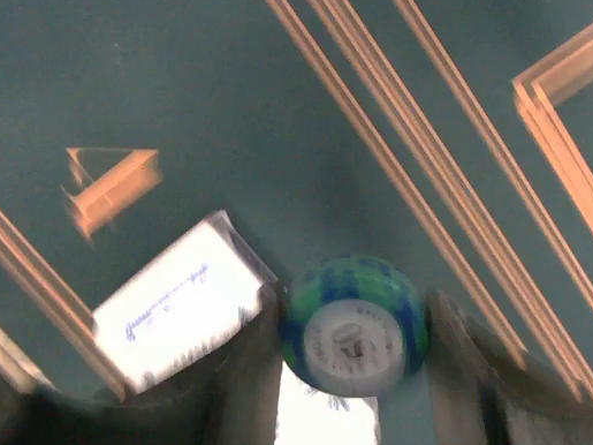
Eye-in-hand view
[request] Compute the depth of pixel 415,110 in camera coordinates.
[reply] About 19.8 centimeters
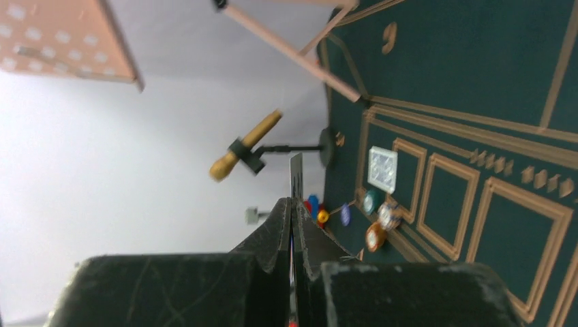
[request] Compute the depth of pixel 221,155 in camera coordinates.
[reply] About 82.2 centimeters
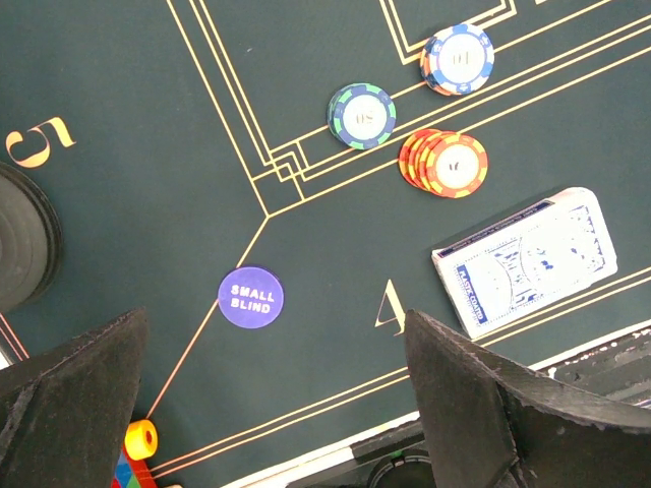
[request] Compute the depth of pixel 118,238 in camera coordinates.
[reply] About 29.9 centimeters
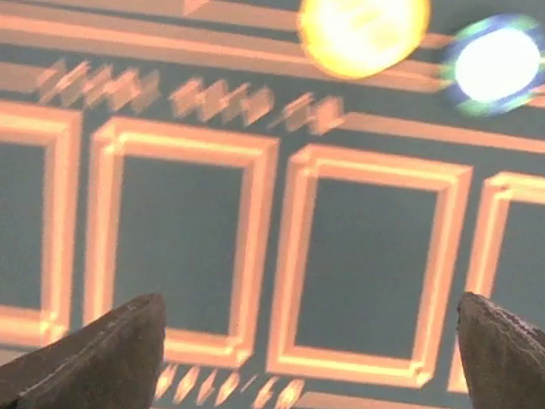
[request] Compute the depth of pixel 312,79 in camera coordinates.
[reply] About 26.3 centimeters
